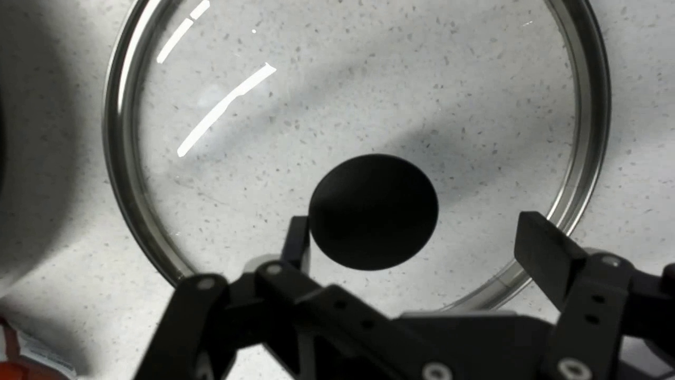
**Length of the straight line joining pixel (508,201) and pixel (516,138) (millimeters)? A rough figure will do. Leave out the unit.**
43

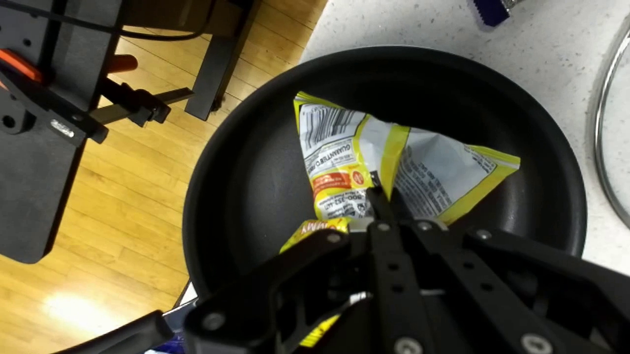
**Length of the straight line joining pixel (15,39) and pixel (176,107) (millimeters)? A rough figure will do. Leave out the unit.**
885

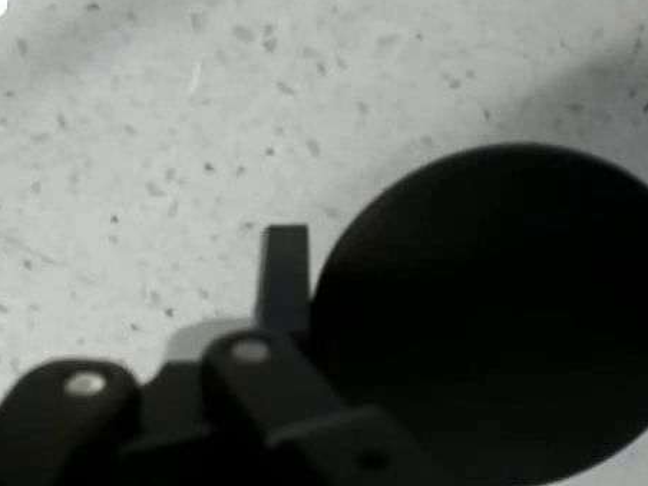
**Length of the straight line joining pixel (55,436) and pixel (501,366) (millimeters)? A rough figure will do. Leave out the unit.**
70

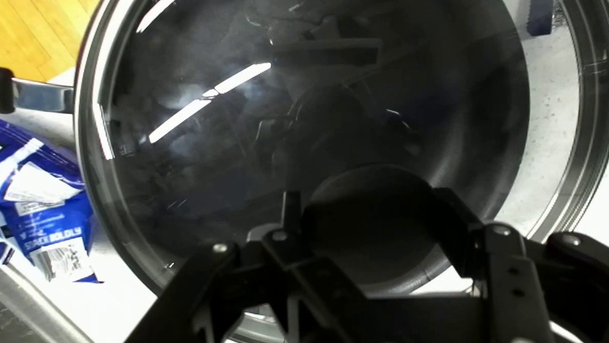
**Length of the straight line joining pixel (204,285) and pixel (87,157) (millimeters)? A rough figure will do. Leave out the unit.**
141

